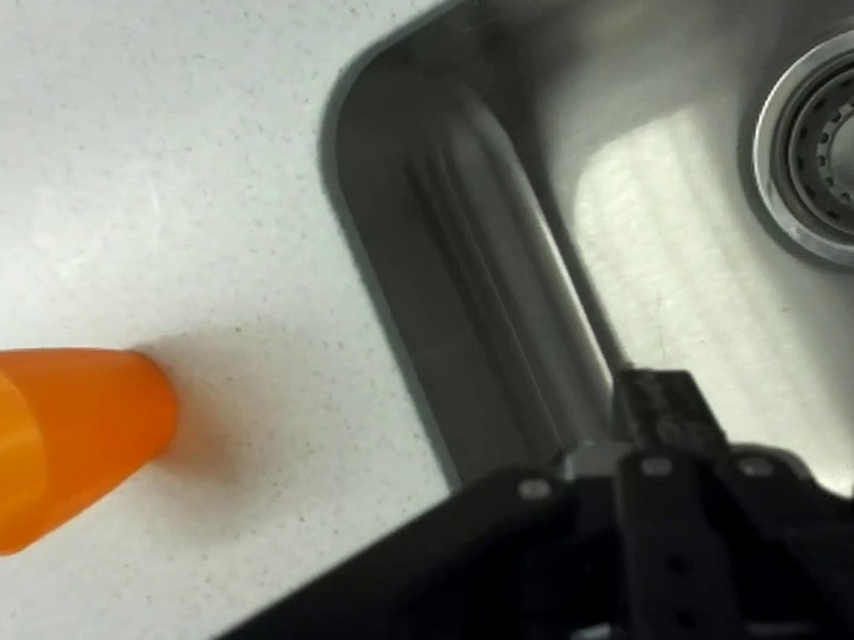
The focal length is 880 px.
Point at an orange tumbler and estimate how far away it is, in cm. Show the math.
Pixel: (35, 424)
Edge pixels: (37, 349), (46, 533)
Size in pixels = √((46 - 37)² + (533 - 349)²) = 184 px
True size ≈ 7.0 cm
Depth = focal length × true size / size in pixels = 880 × 7.0 / 184 = 33.5 cm
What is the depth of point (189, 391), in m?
0.385
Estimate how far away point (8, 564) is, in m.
0.451
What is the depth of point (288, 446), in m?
0.369
